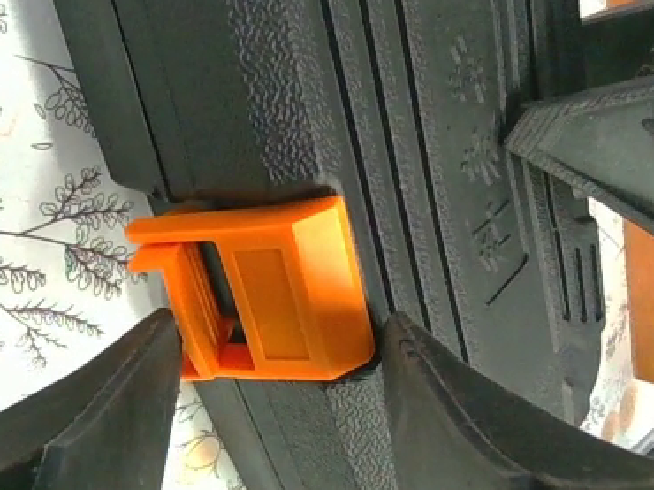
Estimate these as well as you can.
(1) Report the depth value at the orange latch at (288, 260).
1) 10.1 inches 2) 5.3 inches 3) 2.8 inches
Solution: 2)
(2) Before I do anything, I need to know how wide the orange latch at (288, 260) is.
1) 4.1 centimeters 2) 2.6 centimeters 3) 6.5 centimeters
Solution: 1)
